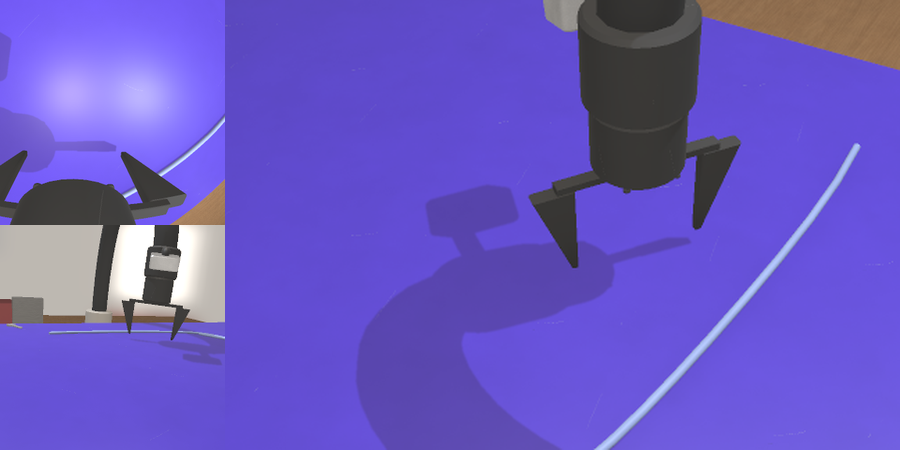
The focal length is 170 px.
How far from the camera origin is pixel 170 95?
0.17m

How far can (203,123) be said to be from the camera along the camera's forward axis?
0.19m

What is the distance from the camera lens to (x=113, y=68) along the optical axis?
15.2 centimetres

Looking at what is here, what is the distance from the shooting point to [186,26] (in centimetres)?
16.3

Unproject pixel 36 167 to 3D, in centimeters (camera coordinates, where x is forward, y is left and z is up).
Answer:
(15.2, 7.6, -5.7)

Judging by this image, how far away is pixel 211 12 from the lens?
169 mm

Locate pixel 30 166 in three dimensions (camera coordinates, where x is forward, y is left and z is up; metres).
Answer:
(0.150, 0.082, -0.056)

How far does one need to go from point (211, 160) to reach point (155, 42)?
0.18m

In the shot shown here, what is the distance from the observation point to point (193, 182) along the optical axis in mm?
214

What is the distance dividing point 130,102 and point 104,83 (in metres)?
0.03

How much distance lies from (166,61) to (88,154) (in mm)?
124

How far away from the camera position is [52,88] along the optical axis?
141mm

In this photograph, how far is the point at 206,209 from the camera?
4.565 ft

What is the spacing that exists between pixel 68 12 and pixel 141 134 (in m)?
0.14

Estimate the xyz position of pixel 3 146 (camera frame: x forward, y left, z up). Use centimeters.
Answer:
(13.9, 10.7, -3.5)

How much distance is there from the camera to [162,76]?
16.6cm
